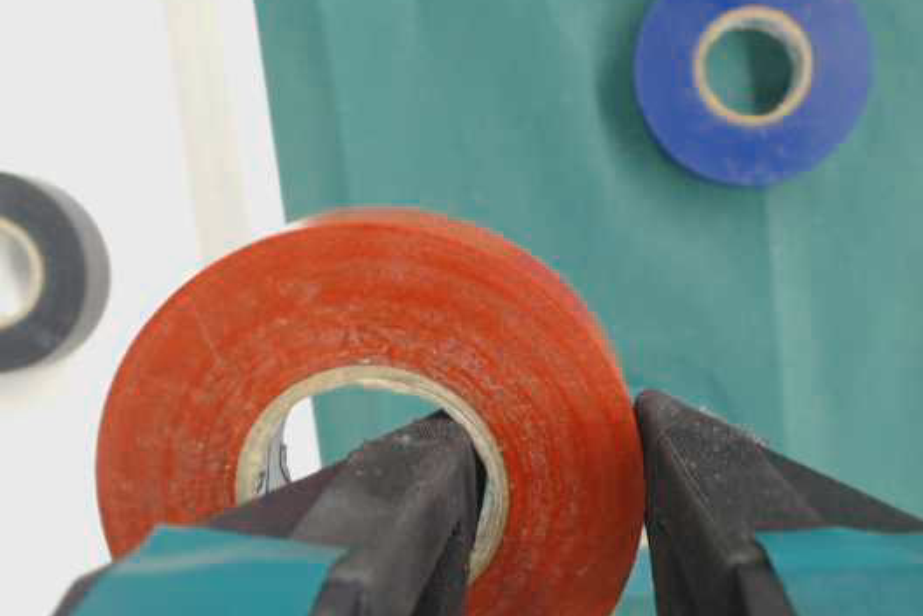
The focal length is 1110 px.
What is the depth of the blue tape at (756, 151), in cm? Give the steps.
True span ≈ 7.5 cm
Edge pixels: (637, 80), (871, 80)
Span in pixels = 871 - 637 = 234 px
Distance from the camera = focal length × true span / span in pixels = 1110 × 7.5 / 234 = 35.6 cm
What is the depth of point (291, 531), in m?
0.11
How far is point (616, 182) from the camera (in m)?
0.38
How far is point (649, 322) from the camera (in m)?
0.39
